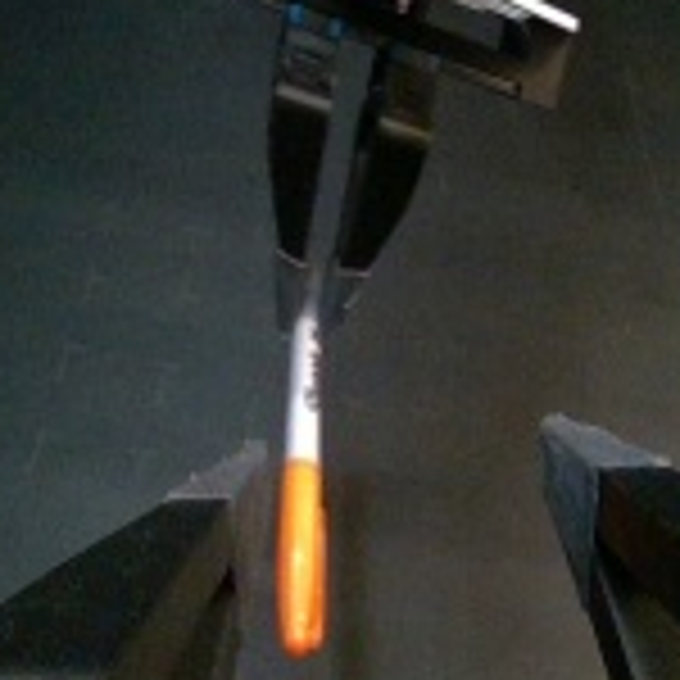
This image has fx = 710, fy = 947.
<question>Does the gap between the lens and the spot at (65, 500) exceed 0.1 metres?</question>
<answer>yes</answer>
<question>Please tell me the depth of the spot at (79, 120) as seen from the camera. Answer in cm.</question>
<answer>48.9</answer>
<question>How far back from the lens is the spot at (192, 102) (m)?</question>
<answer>0.511</answer>
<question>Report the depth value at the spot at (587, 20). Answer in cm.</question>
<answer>63.0</answer>
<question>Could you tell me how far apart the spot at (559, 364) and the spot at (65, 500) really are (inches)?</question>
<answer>10.8</answer>
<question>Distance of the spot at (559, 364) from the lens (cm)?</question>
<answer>41.7</answer>
